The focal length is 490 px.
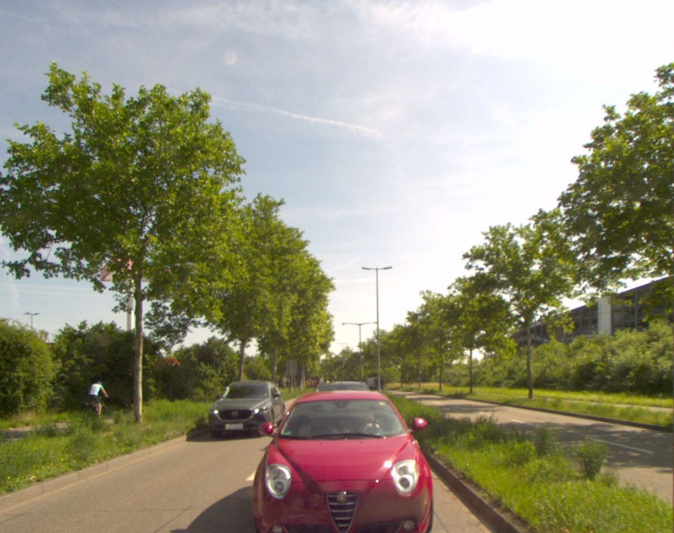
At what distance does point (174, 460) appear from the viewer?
10604mm

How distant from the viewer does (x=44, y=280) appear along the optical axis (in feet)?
50.2

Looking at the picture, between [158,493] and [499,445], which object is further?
[499,445]

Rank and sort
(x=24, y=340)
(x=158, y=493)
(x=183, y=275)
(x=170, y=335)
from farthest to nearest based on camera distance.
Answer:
(x=170, y=335) → (x=24, y=340) → (x=183, y=275) → (x=158, y=493)

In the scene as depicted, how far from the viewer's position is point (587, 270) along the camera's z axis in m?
18.3

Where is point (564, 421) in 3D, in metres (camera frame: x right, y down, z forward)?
(8.84, 5.91, 18.14)

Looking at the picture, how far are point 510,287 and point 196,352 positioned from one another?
33195 millimetres

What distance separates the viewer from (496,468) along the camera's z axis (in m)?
6.92

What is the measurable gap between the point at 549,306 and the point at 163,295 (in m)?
25.1

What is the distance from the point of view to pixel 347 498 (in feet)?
12.5

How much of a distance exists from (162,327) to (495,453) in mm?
25483

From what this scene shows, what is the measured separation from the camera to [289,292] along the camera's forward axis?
96.7 feet

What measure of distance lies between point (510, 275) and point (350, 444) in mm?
26415

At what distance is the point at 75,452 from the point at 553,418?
1783cm

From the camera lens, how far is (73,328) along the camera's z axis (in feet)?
93.6

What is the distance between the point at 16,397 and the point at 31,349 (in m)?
1.94

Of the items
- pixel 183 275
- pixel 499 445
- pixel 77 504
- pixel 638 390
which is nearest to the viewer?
pixel 77 504

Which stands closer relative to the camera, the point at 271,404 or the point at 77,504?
the point at 77,504

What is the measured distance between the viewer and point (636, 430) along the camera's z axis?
15.2 m

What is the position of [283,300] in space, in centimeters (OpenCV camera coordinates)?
(-335, 226, 3125)

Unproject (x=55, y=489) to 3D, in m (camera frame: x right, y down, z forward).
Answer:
(-4.39, 3.42, 7.18)

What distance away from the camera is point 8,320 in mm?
19018

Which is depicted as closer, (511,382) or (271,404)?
(271,404)
